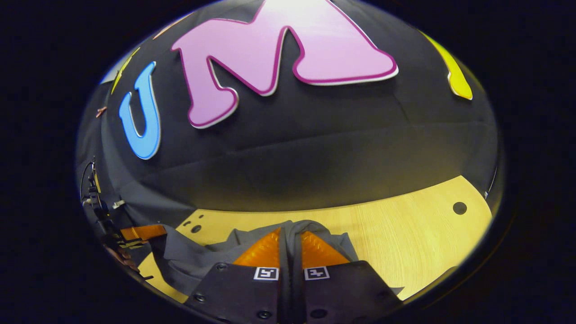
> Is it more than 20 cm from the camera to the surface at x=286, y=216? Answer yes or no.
yes
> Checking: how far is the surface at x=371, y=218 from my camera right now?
29.4 cm
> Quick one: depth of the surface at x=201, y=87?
17.4 cm
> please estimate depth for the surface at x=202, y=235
37.2 cm
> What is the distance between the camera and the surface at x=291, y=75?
16.6 cm
